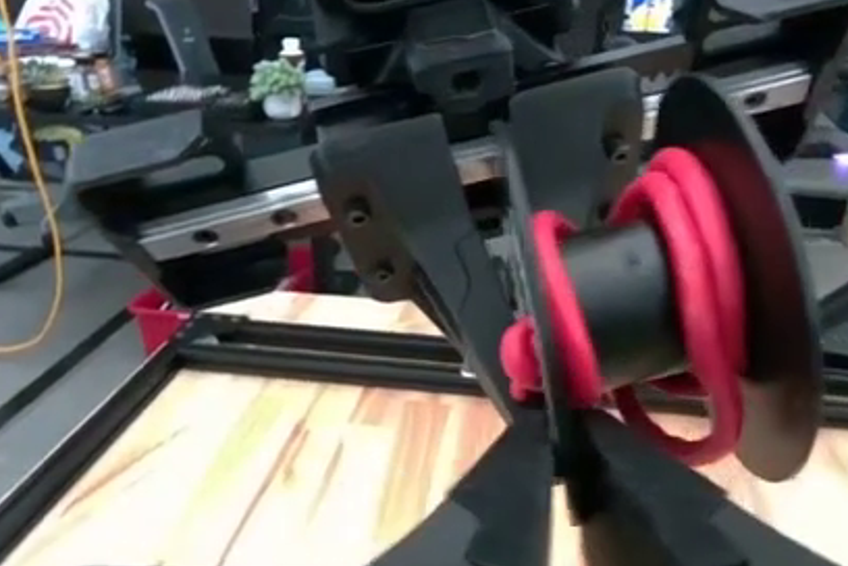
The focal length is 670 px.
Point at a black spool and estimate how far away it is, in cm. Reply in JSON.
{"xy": [616, 259], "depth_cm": 11.3}
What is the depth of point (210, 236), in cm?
16.7
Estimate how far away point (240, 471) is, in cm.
53.8
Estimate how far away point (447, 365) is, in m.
0.660
